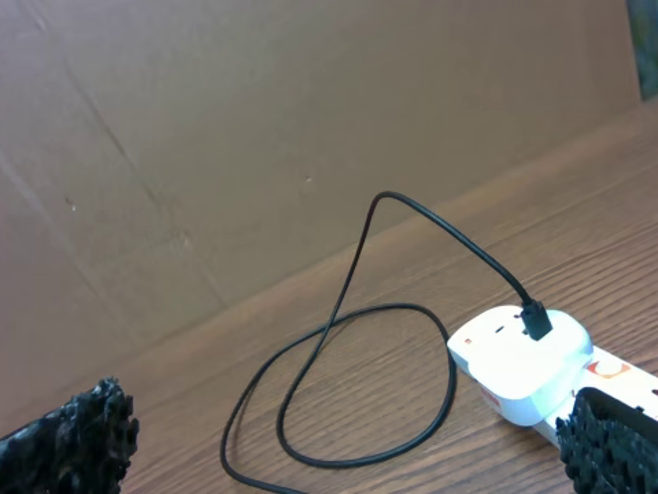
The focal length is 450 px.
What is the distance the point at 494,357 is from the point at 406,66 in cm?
42.0

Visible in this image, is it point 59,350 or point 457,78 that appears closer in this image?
point 457,78

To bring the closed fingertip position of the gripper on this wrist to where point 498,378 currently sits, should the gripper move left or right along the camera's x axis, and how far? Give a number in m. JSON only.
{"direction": "right", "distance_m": 0.092}

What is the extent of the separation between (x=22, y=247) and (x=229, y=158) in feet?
1.002

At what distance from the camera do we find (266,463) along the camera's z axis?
358 millimetres

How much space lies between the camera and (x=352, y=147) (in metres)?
0.595

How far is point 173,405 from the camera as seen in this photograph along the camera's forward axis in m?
0.502

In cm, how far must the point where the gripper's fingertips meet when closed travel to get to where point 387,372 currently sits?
29.7

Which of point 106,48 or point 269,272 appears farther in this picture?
point 269,272

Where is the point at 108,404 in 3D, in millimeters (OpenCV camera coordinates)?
(-42, 30, 88)

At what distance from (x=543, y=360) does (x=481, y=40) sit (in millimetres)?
460

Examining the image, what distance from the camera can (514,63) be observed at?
0.567 metres

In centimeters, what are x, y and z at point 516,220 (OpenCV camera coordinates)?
(21.2, -3.0, 49.1)

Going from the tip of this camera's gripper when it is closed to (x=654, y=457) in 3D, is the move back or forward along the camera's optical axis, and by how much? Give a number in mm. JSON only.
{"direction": "back", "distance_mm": 29}

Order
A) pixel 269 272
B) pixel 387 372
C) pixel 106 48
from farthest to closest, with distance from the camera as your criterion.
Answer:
pixel 269 272 → pixel 106 48 → pixel 387 372

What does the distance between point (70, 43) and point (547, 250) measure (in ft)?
1.901

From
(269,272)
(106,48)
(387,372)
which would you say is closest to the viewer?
(387,372)

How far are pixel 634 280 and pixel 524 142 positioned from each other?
32.6 cm

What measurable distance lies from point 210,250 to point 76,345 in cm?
25.1

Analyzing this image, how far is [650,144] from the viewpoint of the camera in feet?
1.613

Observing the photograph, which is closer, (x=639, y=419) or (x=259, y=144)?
(x=639, y=419)

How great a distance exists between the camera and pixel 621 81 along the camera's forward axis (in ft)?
1.913

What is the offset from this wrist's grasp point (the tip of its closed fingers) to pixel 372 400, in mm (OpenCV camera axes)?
(30, 90, 266)

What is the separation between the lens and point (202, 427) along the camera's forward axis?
0.440m

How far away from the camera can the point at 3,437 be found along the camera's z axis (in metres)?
0.653

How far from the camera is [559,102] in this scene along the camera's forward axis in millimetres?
588

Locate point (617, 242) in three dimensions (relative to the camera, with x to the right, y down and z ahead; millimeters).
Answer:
(257, -4, 379)
